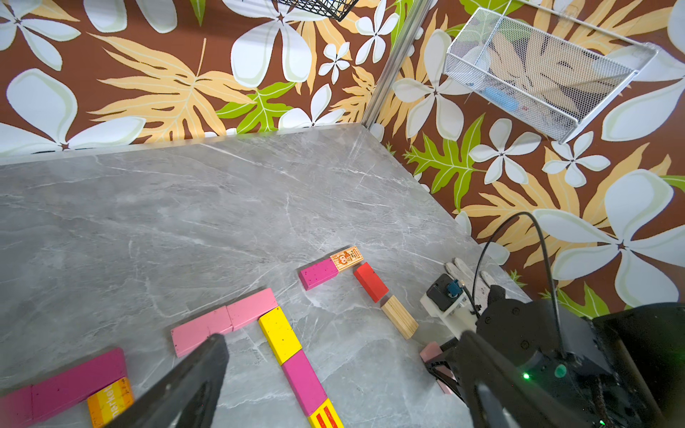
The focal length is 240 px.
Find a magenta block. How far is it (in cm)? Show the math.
Position in the image: (298, 370)
Edge pixels: (292, 389), (316, 376)
Size in pixels = √((316 − 292)² + (389 − 376)²) = 27 px
Actual size ≈ 3.1 cm
Distance from the camera = focal length × actual size ÷ size in pixels = 240 × 3.1 ÷ 27 = 27.6 cm
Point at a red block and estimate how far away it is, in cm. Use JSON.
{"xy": [365, 274], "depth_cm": 41.8}
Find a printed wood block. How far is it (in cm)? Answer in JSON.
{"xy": [405, 323], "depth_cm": 38.8}
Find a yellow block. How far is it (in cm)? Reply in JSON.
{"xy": [282, 337], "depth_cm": 31.1}
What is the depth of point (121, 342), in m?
0.26
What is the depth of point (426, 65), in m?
0.66
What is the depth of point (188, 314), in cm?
30.2
